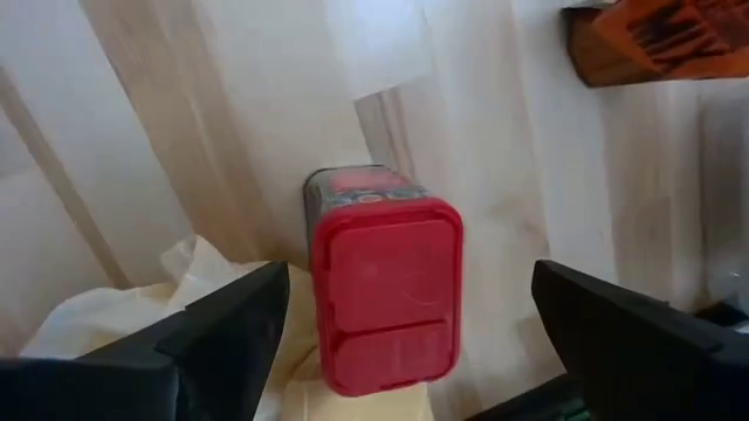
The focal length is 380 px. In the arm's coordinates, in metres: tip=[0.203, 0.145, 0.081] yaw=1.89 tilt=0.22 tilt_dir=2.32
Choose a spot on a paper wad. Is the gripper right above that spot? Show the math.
Paper wad: pixel (105, 333)
Spot straight below the gripper: (416, 277)
Offset right in the image ~ -0.103 m
Offset up in the image ~ -0.030 m
Image right, in the arm's axes = (cos(yaw), sin(yaw)) = (cos(1.89), sin(1.89)) = (-0.314, 0.949)
Image up, in the arm's axes = (-sin(yaw), cos(yaw)) = (-0.949, -0.314)
Move = offset right * image right + offset up * image up = -0.103 * (-0.314, 0.949) + (-0.030) * (-0.949, -0.314) = (0.061, -0.088) m
New position = tip + move = (0.203, 0.145) + (0.061, -0.088) = (0.264, 0.057) m
Distance to move = sqrt(0.061**2 + (-0.088)**2) = 0.107 m
Lined up (within 0.02 m)? 0.107 >= 0.02, so no
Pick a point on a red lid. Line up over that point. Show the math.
Red lid: pixel (386, 291)
Spot straight below the gripper: (416, 277)
Offset right in the image ~ -0.010 m
Offset up in the image ~ -0.001 m
Image right, in the arm's axes = (cos(yaw), sin(yaw)) = (cos(1.89), sin(1.89)) = (-0.314, 0.949)
Image up, in the arm's axes = (-sin(yaw), cos(yaw)) = (-0.949, -0.314)
Move = offset right * image right + offset up * image up = -0.010 * (-0.314, 0.949) + (-0.001) * (-0.949, -0.314) = (0.004, -0.009) m
New position = tip + move = (0.203, 0.145) + (0.004, -0.009) = (0.207, 0.136) m
Distance to move = sqrt(0.004**2 + (-0.009)**2) = 0.010 m
Lined up to begin with (within 0.02 m)? 0.010 < 0.02, so yes
